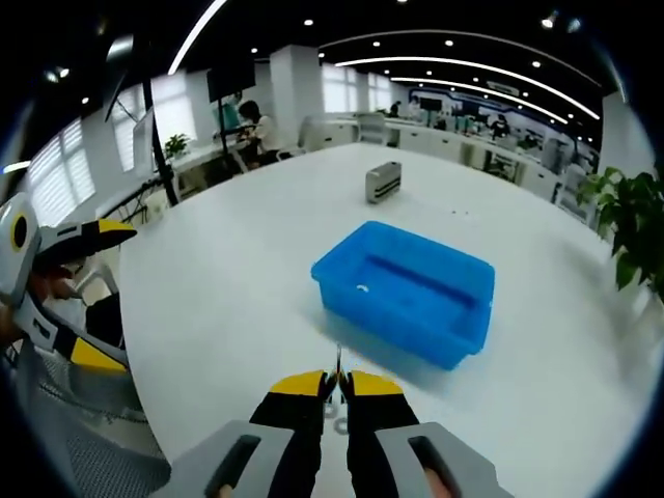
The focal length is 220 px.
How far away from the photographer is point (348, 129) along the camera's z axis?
2.714 metres

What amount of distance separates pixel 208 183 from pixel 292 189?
92.61 inches

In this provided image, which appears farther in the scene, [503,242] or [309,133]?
[309,133]

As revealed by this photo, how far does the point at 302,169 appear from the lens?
0.668 m

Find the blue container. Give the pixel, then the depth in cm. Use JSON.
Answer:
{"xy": [405, 292], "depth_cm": 24.9}

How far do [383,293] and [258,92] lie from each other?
193.15 inches

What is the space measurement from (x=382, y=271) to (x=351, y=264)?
4.4cm

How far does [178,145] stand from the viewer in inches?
78.71

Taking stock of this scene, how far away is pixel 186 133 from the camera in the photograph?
2741mm

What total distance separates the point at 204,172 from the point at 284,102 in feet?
7.339

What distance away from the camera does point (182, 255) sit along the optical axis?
1.091 ft

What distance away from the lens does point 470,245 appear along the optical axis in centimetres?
31.9

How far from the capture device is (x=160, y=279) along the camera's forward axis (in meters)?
0.284

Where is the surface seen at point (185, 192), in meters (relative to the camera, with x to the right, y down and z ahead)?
(-2.502, -1.218, 2.916)

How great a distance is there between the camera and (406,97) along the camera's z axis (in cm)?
478.7

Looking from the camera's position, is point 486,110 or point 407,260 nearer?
point 407,260

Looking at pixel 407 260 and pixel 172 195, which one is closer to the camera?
pixel 407 260

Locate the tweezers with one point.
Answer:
[338, 368]

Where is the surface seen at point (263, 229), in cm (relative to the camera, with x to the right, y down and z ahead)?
(-12.8, -6.3, 37.6)
